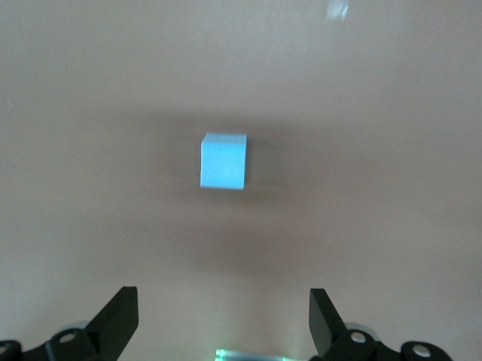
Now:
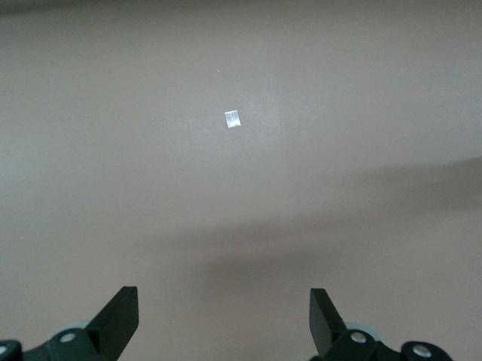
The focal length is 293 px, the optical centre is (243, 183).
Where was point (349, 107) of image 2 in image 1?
out of view
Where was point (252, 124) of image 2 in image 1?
[361, 21]
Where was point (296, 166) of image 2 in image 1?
[396, 102]
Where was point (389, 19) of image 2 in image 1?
out of view
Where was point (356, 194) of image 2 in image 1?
[453, 157]
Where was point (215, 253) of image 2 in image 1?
[258, 185]
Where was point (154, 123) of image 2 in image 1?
out of view
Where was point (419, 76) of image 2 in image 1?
out of view
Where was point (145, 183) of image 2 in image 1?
[189, 75]
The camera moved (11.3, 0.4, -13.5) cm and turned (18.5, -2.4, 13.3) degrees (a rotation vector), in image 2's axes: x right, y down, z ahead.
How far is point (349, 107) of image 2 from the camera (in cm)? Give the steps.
Match in image 1: out of view, so can't triangulate
Depth ≈ 53.9 cm
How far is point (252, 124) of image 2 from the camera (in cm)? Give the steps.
Match in image 1: (361, 21)
Lens distortion: small
Corrected for the turn = (361, 21) rotated by (-18.5, 2.4, -13.3) degrees = (334, 106)
Parallax in x = 334 − 252 = 82 px
Pixels from centre = 334 − 243 = 91 px
Depth = (focal length × move right − pixels from centre × move ahead) / parallax = (293 × 11.3 − 91 × (-13.5)) / 82 = (3310.9 − (-1228.5)) / 82 = 4539.4 / 82 = 55.4 cm
